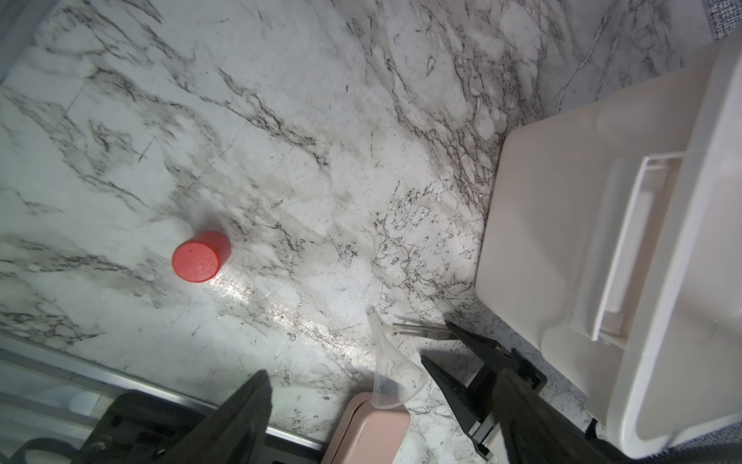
Is the gap between the gripper fingertips and the pink case located at (369, 434) at most 10 cm, measured in a straight line?
(1) Yes
(2) No
Answer:
(2)
Going sideways, which direction moves the gripper toward the white bin located at (609, 273): right or left?
(1) left
(2) right
Answer:
(2)
If someone dragged the pink case located at (369, 434) to the white bin located at (609, 273), would that drag bring the object closer to the camera or farther from it?
(1) farther
(2) closer
Answer:
(2)
Picture-wise, does getting the pink case located at (369, 434) to the white bin located at (609, 273) require moving it down or up?
(1) up
(2) down
Answer:
(1)
